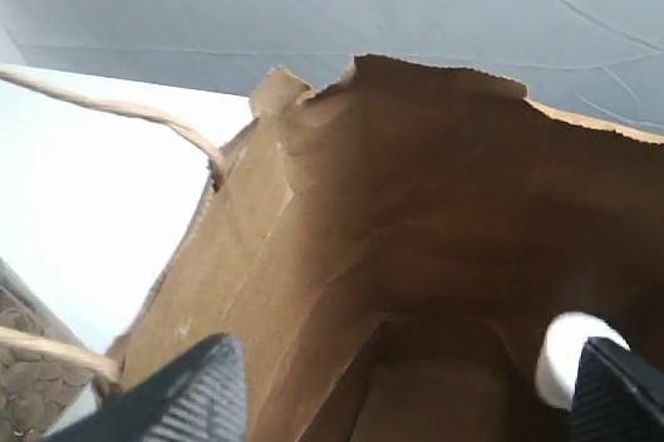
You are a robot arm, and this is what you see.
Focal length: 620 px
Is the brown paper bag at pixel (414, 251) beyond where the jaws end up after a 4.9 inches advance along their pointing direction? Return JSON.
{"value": true}
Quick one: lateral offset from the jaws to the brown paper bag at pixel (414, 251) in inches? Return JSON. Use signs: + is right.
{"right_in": 0.3}
